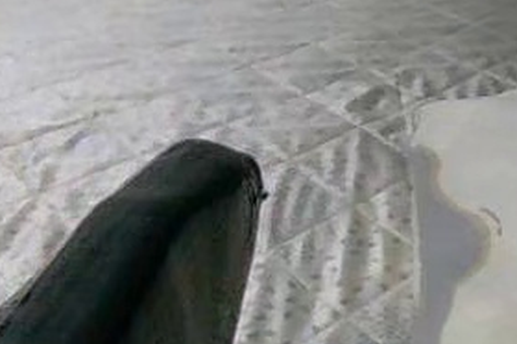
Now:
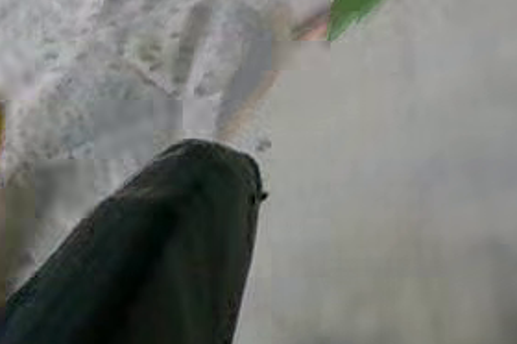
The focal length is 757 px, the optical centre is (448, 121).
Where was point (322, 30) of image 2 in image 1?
out of view
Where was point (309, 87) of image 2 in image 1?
out of view
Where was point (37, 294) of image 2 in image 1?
on the gripper
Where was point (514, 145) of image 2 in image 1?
out of view
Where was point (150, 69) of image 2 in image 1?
out of view
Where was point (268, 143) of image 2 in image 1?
out of view
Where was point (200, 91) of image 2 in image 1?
out of view
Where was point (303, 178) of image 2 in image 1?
out of view
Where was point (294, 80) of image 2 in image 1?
out of view
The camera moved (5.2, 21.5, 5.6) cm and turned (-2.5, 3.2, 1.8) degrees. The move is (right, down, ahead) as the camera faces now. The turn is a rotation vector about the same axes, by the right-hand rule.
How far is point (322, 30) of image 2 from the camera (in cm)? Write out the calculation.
Same point in image 1: out of view, so can't triangulate
Depth by eye ≈ 23.9 cm
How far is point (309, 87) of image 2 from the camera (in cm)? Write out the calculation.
Same point in image 1: out of view, so can't triangulate
Depth by eye ≈ 21.6 cm
